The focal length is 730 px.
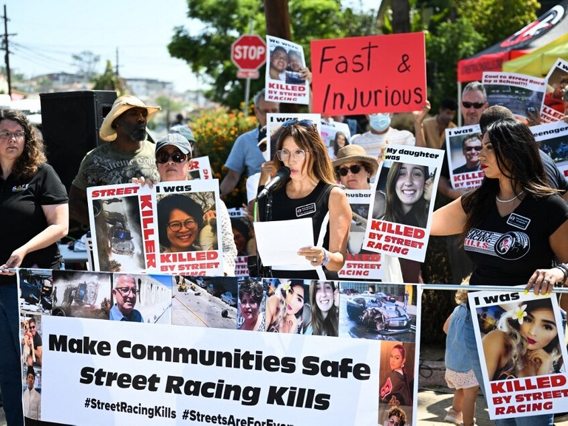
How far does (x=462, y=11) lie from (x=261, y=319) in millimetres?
29081

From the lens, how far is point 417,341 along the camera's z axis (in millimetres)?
3285

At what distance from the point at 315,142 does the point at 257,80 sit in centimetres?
3545

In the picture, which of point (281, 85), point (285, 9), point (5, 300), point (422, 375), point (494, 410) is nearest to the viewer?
point (494, 410)

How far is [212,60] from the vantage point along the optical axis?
1673 inches

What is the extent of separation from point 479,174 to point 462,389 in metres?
1.81

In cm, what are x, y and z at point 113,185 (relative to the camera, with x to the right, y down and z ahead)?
(-99, -16, 424)

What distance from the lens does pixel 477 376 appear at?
11.3ft

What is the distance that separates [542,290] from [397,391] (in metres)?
0.78

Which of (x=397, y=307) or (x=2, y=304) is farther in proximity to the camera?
(x=2, y=304)

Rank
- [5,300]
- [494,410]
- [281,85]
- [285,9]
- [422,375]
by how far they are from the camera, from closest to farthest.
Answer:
1. [494,410]
2. [5,300]
3. [422,375]
4. [281,85]
5. [285,9]

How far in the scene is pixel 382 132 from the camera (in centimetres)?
701

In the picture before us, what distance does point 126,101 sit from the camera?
5286 mm

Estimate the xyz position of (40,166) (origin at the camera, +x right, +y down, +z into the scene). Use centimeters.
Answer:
(-144, -27, 433)

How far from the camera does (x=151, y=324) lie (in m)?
3.69

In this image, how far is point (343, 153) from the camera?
19.4ft

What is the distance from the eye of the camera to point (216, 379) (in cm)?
356

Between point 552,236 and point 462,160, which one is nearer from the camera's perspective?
point 552,236

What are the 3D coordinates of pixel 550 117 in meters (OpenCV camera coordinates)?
(2.37, -0.85, 6.44)

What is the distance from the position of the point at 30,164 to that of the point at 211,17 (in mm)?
40496

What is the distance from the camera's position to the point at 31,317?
396 centimetres

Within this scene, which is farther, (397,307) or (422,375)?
(422,375)

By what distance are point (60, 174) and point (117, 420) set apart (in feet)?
13.5
